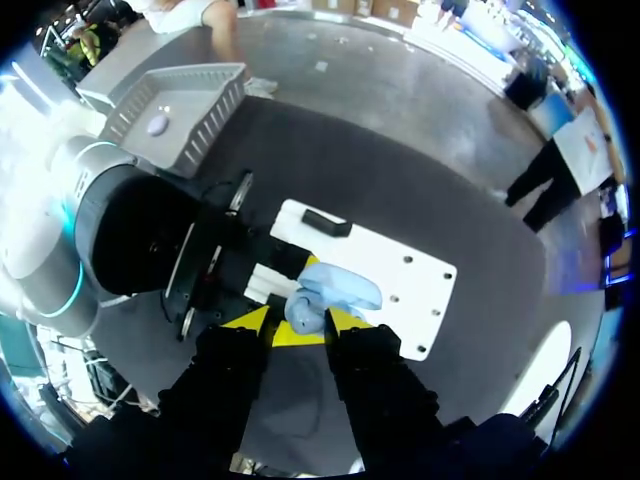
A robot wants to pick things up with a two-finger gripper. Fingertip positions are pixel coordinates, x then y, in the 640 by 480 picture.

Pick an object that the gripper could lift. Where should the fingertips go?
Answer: [[320, 240], [330, 214]]

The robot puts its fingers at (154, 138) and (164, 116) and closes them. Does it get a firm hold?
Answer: Yes

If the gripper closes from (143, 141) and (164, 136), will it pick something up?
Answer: No

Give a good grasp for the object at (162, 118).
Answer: [[147, 139], [171, 115]]

